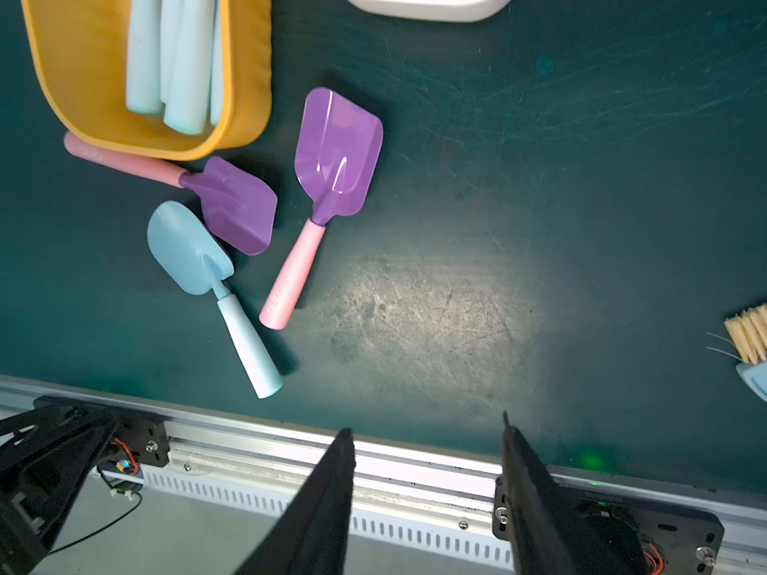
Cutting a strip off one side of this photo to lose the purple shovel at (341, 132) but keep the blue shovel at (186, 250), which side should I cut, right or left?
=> right
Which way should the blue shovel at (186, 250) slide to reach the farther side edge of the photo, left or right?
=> right
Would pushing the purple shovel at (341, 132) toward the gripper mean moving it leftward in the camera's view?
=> no
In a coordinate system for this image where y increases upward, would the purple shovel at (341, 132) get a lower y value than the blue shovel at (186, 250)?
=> no
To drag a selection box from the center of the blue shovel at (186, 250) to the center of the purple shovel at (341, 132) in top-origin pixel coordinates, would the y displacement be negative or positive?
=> negative
